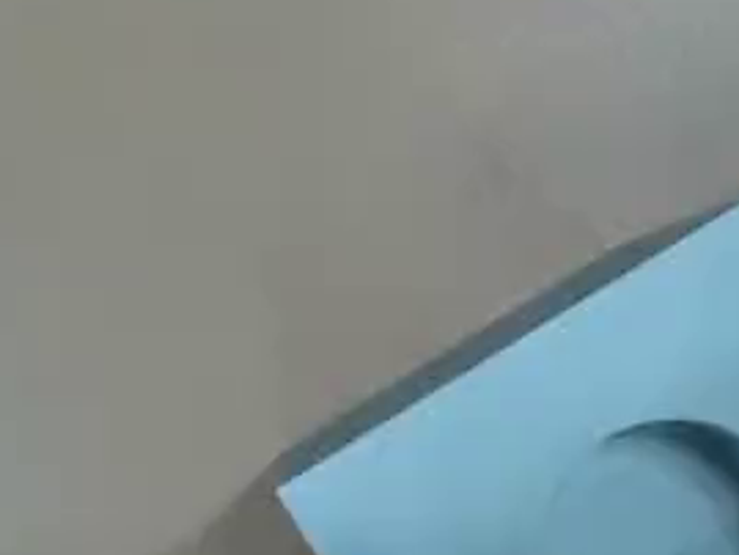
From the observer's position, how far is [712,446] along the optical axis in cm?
16.5

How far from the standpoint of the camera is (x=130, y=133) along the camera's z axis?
23.7 cm

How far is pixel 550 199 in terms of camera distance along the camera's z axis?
0.784 feet

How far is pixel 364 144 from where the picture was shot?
0.238 m

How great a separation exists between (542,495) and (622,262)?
0.056 meters

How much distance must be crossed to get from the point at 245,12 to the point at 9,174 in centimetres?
6.0

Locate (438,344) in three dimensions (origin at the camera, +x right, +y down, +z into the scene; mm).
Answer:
(16, 15, 236)

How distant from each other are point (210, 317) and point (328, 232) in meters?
0.031

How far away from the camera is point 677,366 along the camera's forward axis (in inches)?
6.22

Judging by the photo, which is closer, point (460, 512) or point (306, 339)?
point (460, 512)

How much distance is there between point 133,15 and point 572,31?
96mm

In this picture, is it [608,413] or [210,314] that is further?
[210,314]

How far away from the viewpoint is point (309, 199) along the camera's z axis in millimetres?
237

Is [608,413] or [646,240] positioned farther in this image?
[646,240]

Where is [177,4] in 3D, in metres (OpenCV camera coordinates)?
(-0.040, -0.058, 0.239)

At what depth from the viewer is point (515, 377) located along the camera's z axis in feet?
0.516

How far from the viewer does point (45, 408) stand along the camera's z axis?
232 millimetres

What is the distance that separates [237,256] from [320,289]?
0.062 feet

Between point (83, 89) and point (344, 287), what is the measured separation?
0.225ft

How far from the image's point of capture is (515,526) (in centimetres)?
15.6

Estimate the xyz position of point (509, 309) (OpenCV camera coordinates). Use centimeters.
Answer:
(3.2, 0.7, 23.8)
